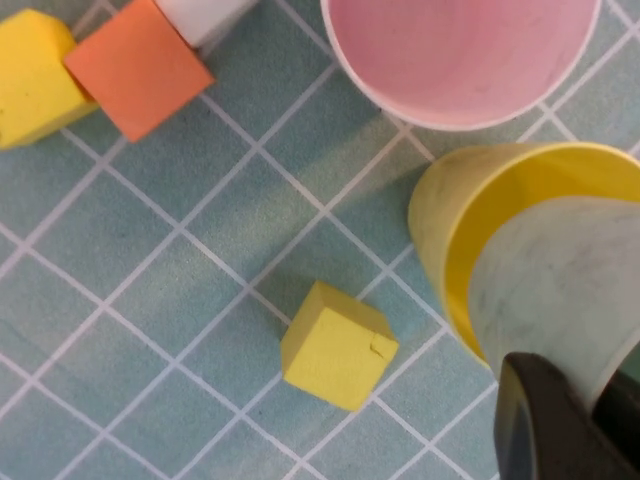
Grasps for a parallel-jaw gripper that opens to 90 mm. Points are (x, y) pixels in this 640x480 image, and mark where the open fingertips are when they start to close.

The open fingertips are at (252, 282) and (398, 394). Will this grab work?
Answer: Yes

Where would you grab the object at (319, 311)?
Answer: [[291, 248], [368, 412]]

